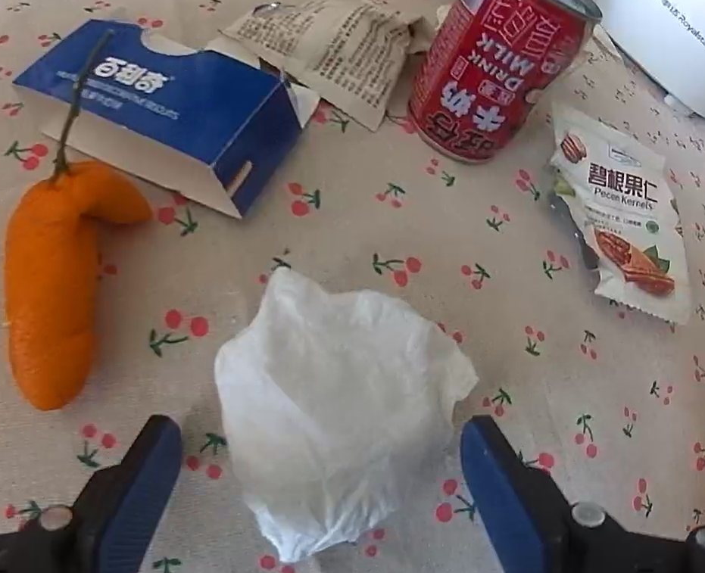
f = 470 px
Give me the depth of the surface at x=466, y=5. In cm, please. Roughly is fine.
approximately 14 cm
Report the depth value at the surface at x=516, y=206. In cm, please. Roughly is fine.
approximately 19 cm
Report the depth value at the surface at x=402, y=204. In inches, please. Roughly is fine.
approximately 7 in
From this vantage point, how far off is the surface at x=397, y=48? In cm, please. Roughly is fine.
approximately 19 cm
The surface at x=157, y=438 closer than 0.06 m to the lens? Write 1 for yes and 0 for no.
0
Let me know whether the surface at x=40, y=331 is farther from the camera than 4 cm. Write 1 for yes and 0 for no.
1
